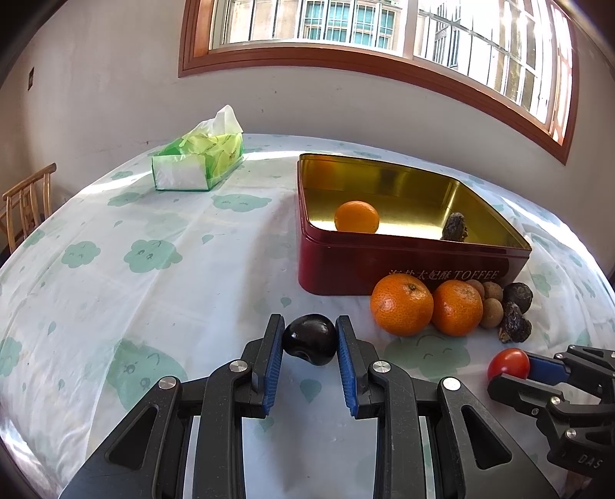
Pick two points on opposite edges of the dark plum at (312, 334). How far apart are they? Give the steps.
True span ≈ 2.4 cm
Endpoints: (302, 359), (321, 314)
Apparent span = √((321 − 302)² + (359 − 314)²) = 49 px
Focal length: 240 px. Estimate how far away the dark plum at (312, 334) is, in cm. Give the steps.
Distance from the camera = focal length × true span ÷ apparent span = 240 × 2.4 ÷ 49 = 11.8 cm
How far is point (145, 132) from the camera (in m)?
0.686
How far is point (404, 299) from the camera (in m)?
0.128
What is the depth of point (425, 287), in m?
0.136
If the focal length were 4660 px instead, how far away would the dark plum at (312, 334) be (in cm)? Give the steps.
Distance from the camera = focal length × true span ÷ apparent span = 4660 × 2.4 ÷ 49 = 228.2 cm
